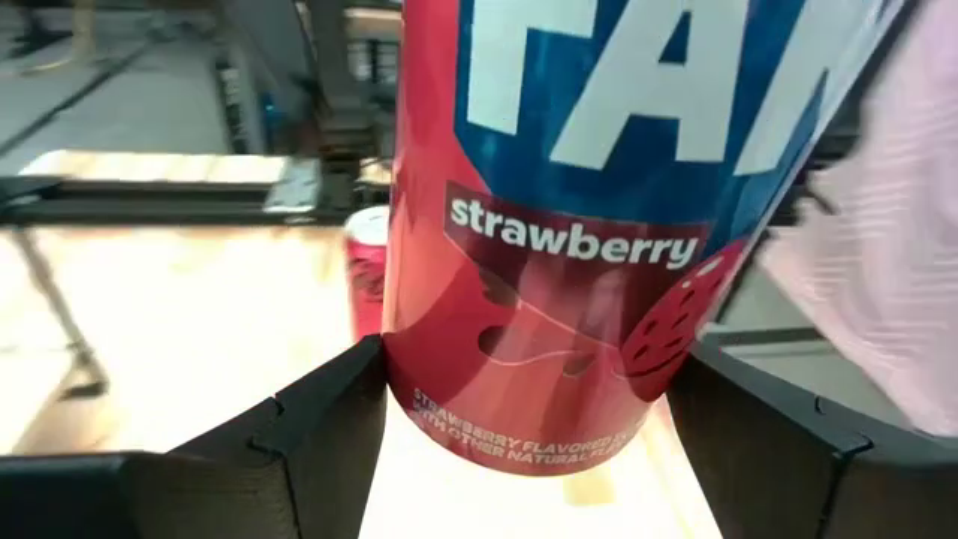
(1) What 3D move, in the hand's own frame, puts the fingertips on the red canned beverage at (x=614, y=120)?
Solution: For the tool tip to get to the red canned beverage at (x=614, y=120), move it 0.2 inches right, 2.1 inches up and 1.5 inches back.
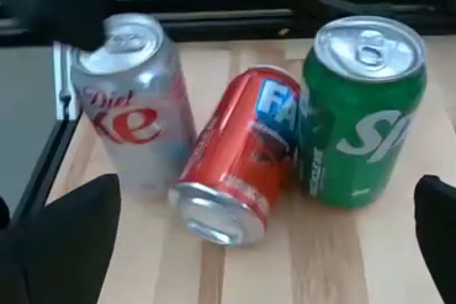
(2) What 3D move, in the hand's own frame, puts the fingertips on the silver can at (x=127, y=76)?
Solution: For the tool tip to get to the silver can at (x=127, y=76), move it 2.6 inches left, 0.2 inches up and 4.4 inches forward.
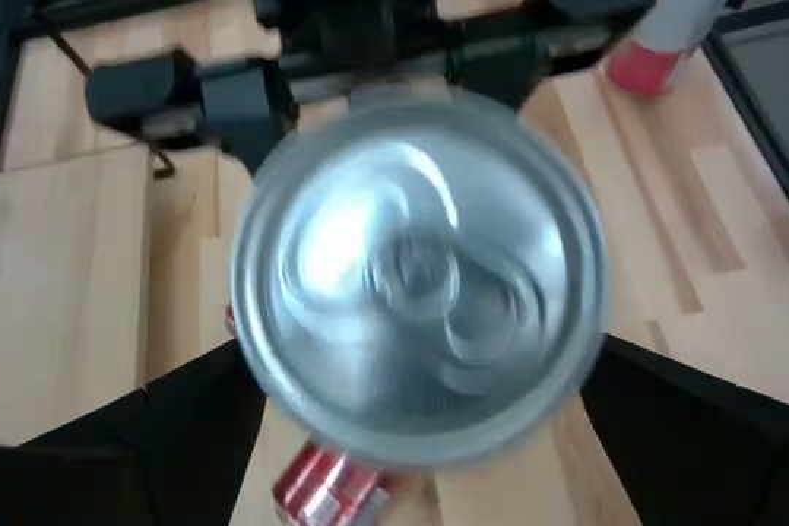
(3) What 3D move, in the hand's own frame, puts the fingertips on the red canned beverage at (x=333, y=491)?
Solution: For the tool tip to get to the red canned beverage at (x=333, y=491), move it 1.4 inches left, 6.4 inches down and 4.7 inches forward.
